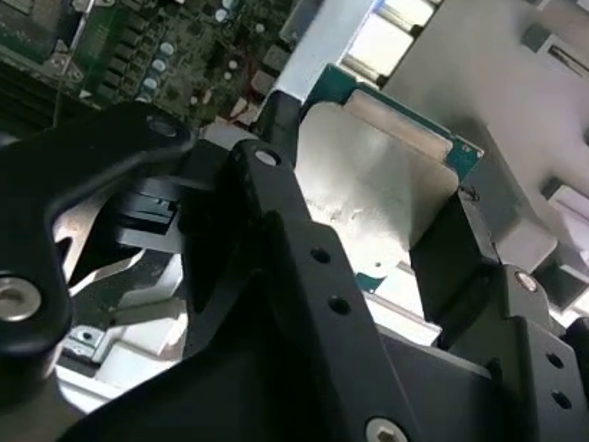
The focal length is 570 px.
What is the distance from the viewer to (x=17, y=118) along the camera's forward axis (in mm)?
391

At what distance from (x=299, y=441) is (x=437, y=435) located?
0.02 meters

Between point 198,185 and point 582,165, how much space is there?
366mm

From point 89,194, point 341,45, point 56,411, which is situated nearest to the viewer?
point 56,411

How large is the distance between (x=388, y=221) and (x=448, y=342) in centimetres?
3.7

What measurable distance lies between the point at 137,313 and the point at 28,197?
0.22 metres

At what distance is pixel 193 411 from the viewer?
65 millimetres

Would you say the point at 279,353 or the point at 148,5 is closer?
the point at 279,353

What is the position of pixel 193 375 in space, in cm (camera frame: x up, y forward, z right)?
(-1.9, 7.0, -1.2)

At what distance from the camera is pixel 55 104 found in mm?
384

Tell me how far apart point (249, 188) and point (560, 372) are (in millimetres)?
59

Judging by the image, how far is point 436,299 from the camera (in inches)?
5.24

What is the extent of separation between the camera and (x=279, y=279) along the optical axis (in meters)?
0.08

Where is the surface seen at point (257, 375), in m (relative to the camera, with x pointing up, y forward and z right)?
(-0.020, 0.073, -0.005)

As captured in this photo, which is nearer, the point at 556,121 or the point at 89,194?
the point at 89,194

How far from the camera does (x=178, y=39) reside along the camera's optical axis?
14.05 inches

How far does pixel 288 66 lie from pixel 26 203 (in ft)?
0.48

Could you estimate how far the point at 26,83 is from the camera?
0.38m

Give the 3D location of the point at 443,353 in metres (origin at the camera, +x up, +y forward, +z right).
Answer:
(-0.021, 0.091, 0.024)

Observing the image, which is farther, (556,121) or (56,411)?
(556,121)

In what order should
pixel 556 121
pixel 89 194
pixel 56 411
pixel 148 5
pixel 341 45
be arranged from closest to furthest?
pixel 56 411 < pixel 89 194 < pixel 341 45 < pixel 148 5 < pixel 556 121

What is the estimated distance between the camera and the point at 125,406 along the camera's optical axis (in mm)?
64

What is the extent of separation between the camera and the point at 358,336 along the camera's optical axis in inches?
2.93
